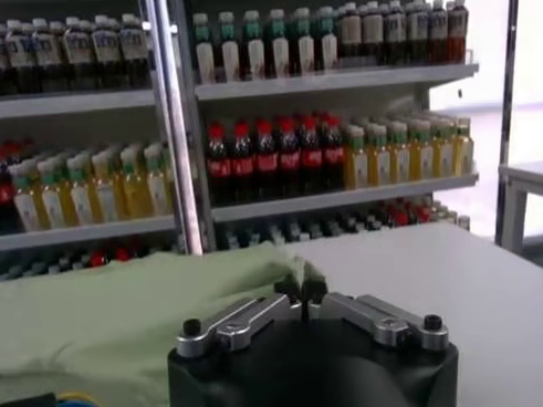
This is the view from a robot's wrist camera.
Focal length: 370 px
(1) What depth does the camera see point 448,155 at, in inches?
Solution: 46.0 inches
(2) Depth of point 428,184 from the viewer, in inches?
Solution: 45.6 inches
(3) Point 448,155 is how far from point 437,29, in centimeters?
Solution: 39.5 centimeters
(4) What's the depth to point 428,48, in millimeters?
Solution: 1141 millimeters
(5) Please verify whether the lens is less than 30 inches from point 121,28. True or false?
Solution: false
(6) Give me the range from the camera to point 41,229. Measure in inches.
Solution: 42.9 inches
